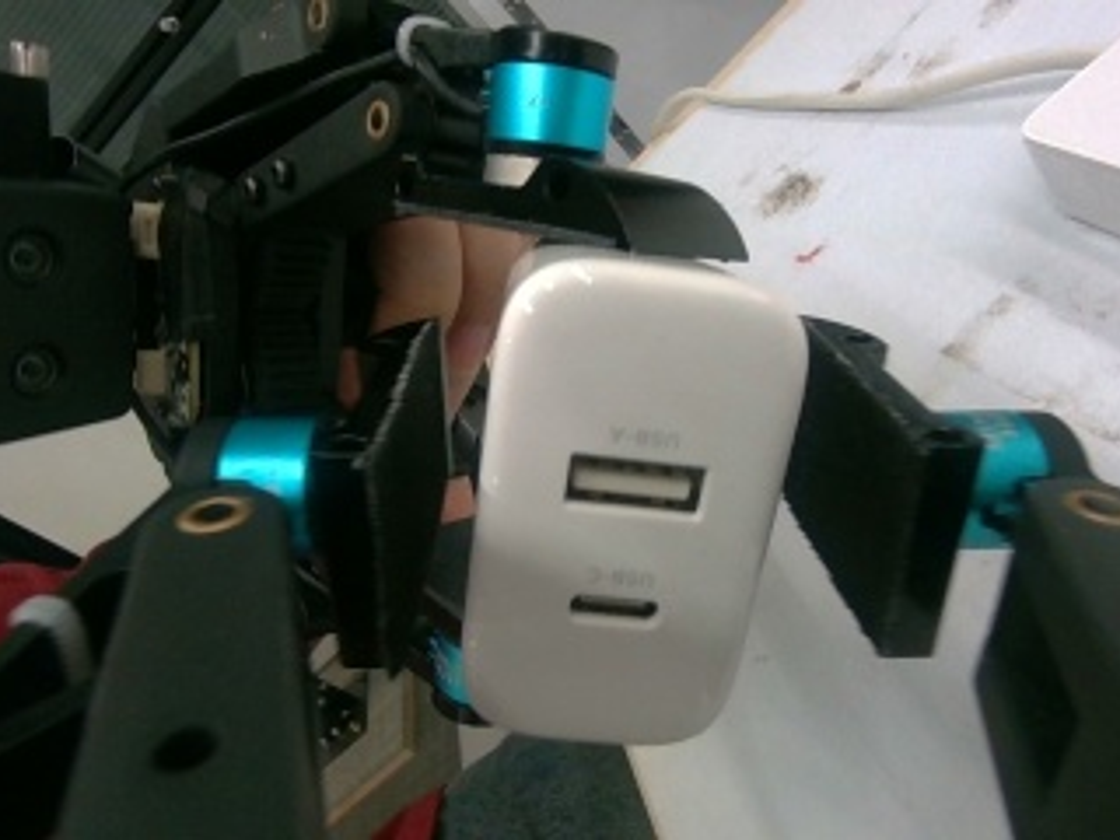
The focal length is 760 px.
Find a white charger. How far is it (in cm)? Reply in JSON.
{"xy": [649, 383], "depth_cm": 8.5}
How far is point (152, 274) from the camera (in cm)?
15.1
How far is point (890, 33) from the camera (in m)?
0.363
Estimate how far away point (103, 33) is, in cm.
96.1
